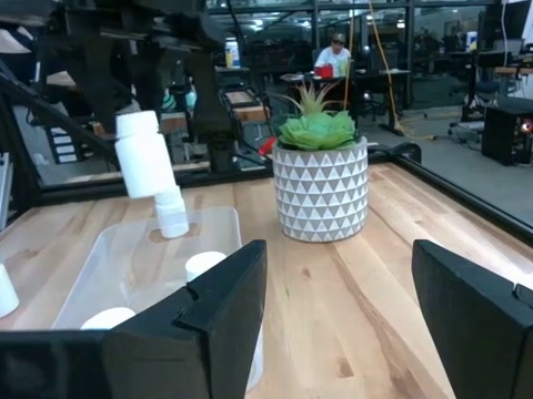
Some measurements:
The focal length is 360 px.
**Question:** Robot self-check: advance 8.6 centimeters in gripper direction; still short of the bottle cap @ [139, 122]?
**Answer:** Yes.

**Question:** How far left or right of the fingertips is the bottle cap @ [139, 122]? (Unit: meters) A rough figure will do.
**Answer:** Left by 0.15 meters.

